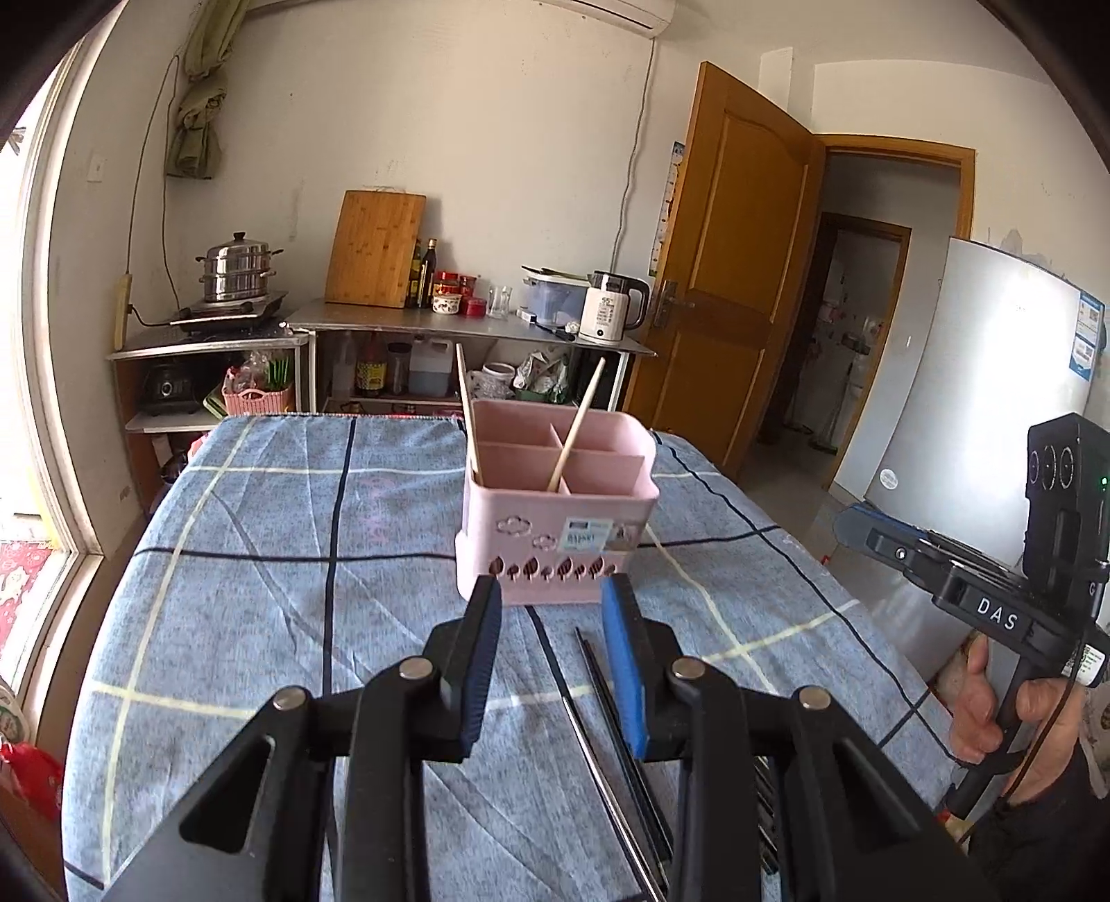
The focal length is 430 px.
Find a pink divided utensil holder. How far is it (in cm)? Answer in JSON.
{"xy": [549, 546], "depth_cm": 32.4}
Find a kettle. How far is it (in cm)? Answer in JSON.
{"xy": [607, 295], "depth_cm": 125.8}
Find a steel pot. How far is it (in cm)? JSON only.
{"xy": [236, 267], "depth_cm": 91.1}
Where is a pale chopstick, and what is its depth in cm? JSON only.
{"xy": [564, 452], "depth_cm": 33.1}
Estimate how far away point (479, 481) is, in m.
0.305
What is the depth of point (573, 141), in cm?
130.7
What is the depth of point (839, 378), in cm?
324.6
